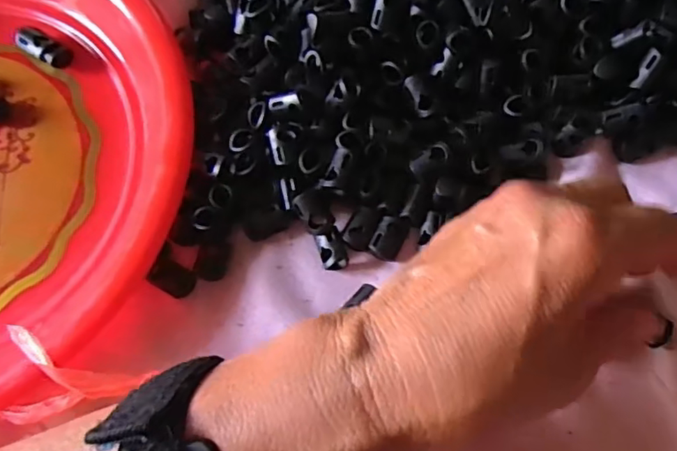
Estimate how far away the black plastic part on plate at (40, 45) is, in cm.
28.4
